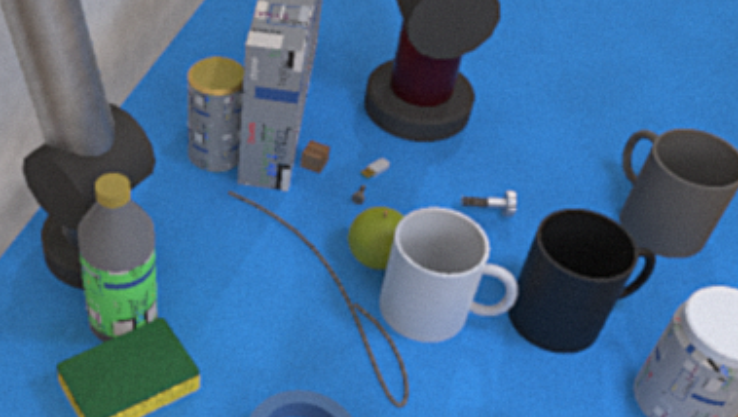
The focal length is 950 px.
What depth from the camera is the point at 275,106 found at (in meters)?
1.00

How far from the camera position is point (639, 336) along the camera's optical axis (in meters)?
1.02

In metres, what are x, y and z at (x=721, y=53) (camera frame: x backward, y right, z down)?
(-1.378, 0.456, -0.204)

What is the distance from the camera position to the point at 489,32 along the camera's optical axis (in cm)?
108.5

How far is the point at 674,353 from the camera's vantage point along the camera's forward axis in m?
0.89

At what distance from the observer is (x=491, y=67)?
1.30 m

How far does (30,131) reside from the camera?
1130mm

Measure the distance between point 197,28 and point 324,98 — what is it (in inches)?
8.53

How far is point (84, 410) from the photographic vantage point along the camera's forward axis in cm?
82.1

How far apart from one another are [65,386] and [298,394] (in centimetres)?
21.6

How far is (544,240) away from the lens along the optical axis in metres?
0.99

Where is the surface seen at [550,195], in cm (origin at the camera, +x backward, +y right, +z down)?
(-114.2, 20.0, -1.4)

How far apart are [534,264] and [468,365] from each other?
0.12 metres

